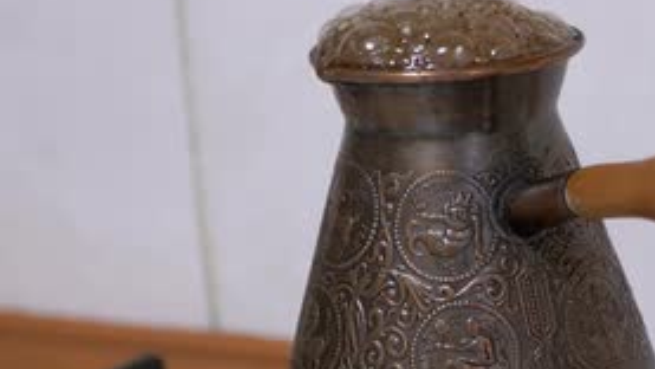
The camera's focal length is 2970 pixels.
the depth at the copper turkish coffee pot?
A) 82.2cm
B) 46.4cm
A
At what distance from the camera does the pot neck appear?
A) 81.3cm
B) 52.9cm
A
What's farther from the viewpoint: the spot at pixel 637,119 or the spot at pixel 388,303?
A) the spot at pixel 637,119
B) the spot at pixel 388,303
A
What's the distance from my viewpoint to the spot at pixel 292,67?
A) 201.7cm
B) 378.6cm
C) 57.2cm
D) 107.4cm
D
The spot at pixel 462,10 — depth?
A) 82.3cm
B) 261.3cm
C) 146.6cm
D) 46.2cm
A
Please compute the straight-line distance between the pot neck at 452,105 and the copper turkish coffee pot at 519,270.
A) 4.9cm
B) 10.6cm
A
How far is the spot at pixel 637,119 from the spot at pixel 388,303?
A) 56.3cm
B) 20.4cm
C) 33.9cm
B
